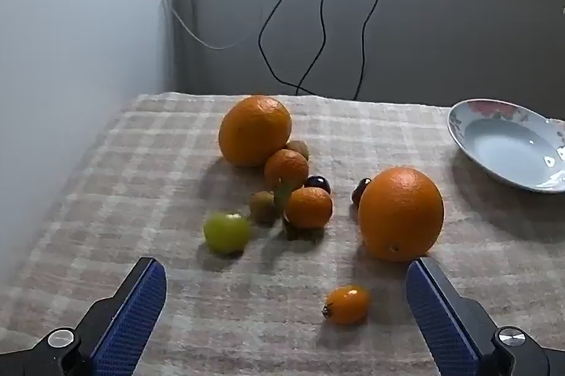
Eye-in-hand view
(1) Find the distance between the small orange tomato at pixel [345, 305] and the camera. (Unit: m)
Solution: Maybe 0.220 meters.
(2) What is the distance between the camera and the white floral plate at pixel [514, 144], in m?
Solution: Maybe 0.391 meters.
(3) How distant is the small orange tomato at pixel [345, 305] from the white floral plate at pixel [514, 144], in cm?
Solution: approx 31.3 centimeters
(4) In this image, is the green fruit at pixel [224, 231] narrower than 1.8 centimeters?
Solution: No
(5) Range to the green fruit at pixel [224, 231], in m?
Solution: About 0.270 meters from the camera.
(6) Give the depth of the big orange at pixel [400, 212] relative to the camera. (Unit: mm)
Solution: Roughly 243 millimeters from the viewpoint.
